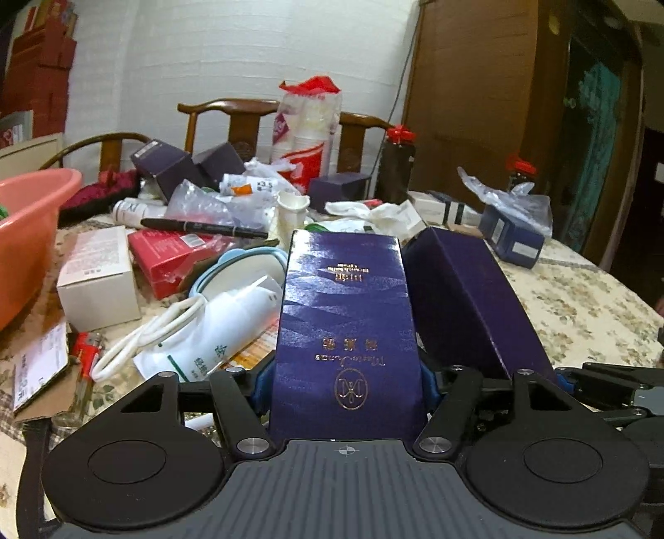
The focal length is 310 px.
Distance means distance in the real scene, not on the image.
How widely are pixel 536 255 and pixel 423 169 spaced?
1.03 meters

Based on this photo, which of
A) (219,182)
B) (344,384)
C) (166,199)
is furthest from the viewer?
(219,182)

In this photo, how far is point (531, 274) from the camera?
0.42 m

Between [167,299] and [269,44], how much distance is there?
1358 millimetres

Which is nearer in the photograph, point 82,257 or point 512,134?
point 82,257

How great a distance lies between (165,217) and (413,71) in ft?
4.98

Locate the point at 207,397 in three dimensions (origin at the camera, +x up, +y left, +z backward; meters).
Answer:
(-0.036, 0.042, -0.084)

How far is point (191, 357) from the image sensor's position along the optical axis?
0.480ft

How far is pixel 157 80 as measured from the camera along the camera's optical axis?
1009 millimetres

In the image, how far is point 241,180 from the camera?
38.9 centimetres

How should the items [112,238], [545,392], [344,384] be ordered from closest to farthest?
1. [545,392]
2. [344,384]
3. [112,238]

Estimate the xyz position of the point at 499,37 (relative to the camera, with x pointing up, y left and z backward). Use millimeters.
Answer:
(842, -535, -726)

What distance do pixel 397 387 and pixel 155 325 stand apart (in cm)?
13.5

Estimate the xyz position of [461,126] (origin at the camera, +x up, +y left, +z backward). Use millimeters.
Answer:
(596, -450, -1036)

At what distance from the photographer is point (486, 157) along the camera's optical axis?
0.92m

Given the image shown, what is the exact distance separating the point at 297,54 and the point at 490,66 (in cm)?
83.2

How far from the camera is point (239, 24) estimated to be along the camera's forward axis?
96.6 centimetres

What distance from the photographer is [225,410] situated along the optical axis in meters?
0.07

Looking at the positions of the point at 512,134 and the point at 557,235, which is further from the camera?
the point at 557,235

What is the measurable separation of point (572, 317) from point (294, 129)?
1.767 ft

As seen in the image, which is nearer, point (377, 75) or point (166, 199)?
point (166, 199)

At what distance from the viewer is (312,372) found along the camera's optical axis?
0.11 meters

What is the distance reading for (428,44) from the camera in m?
1.15
